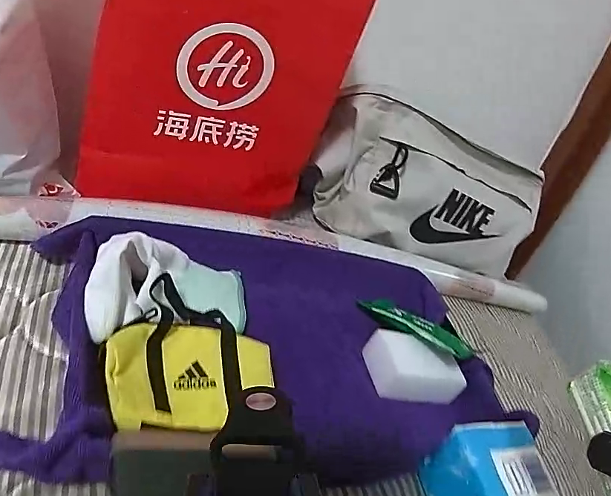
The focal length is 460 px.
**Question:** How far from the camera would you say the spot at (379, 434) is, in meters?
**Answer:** about 0.308m

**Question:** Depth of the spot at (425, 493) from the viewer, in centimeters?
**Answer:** about 28.2cm

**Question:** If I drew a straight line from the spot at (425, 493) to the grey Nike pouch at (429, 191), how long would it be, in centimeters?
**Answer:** about 32.8cm

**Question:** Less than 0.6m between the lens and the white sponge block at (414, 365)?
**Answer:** yes

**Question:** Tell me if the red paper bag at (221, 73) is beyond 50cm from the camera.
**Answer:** no

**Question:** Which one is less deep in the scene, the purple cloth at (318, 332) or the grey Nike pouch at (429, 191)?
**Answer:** the purple cloth

